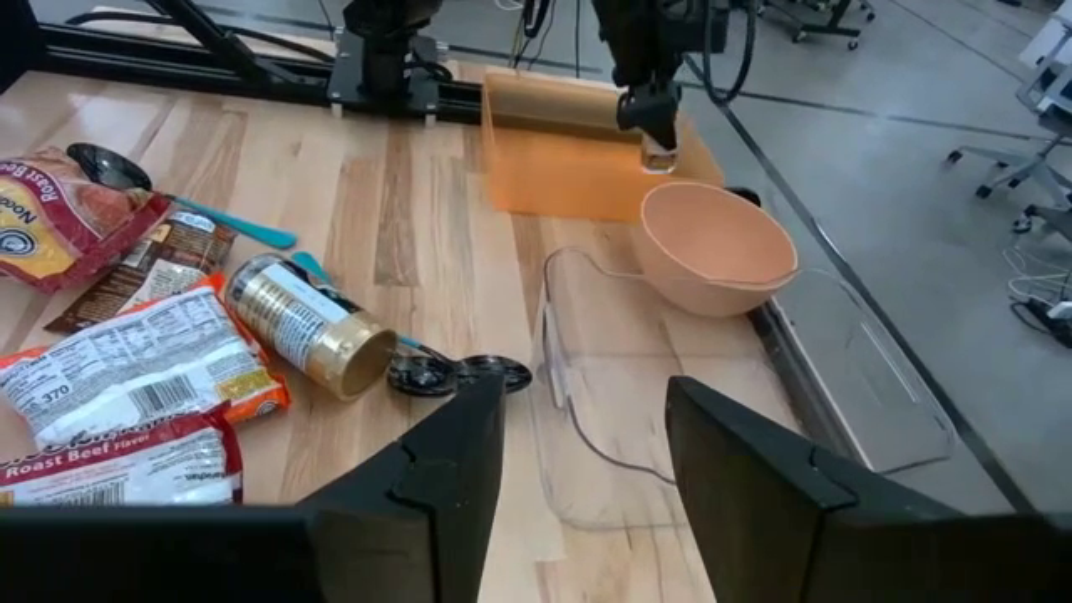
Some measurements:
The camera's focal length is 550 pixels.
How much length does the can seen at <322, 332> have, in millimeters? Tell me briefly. At its longest, the can seen at <322, 332> measures roughly 120 mm.
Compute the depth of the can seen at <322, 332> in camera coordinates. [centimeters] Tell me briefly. In this image, the depth of the can seen at <322, 332> is roughly 35.7 cm.
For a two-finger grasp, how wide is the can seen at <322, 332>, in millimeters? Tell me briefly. To fit around the can seen at <322, 332>, the fingers should spread 55 mm.
